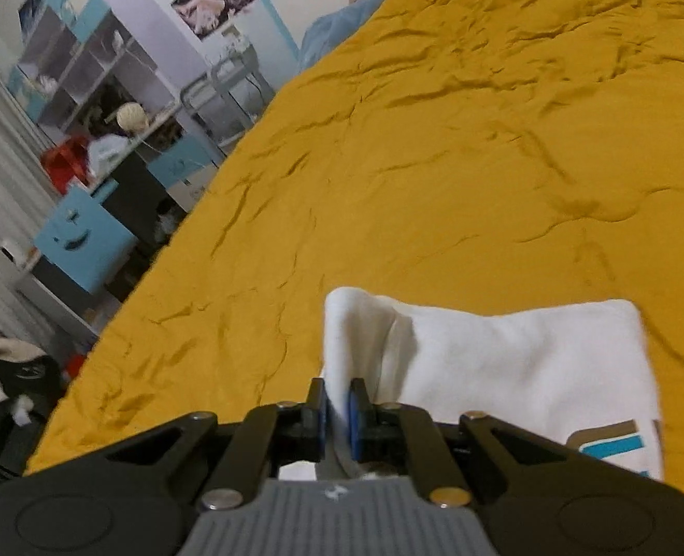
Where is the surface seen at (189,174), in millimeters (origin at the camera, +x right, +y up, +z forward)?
(-758, 520, 1782)

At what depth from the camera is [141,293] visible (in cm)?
73.2

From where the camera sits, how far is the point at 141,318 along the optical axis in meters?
0.659

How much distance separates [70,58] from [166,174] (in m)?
0.978

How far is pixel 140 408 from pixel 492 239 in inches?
20.48

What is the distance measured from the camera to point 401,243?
454 millimetres

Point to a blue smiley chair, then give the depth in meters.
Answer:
[78,237], 1.499 meters

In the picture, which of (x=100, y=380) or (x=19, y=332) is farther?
(x=19, y=332)

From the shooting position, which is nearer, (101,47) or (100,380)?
(100,380)

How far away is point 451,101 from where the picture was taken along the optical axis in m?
0.664

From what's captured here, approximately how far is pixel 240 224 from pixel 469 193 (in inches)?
17.61

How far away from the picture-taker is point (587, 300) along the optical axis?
27.8cm

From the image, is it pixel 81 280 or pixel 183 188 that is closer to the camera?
pixel 81 280

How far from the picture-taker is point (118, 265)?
1641 millimetres

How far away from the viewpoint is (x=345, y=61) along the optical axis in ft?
3.104

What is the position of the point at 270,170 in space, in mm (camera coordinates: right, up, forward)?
(-153, 230, 800)

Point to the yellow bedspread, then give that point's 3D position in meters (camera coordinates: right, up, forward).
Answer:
[446,154], at (0.156, 0.186, 0.545)

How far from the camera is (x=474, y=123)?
0.566 m

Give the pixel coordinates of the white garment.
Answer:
(498, 361)

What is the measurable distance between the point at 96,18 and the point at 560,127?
198.3 cm
